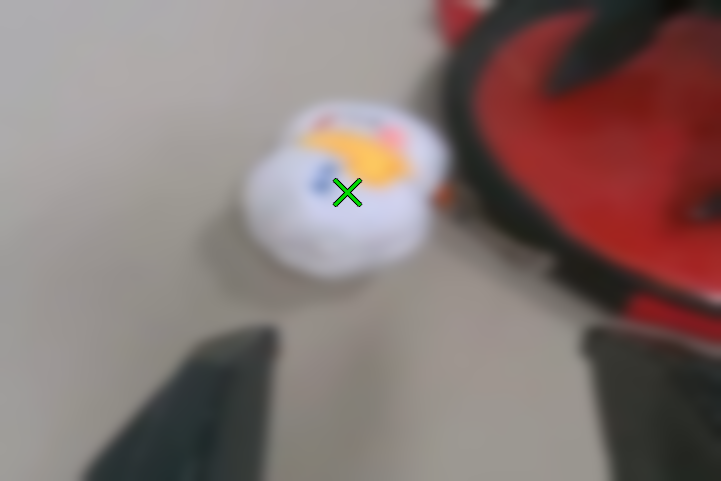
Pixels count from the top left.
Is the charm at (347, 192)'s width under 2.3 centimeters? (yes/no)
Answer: no
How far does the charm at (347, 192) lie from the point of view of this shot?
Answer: 18.6 centimeters
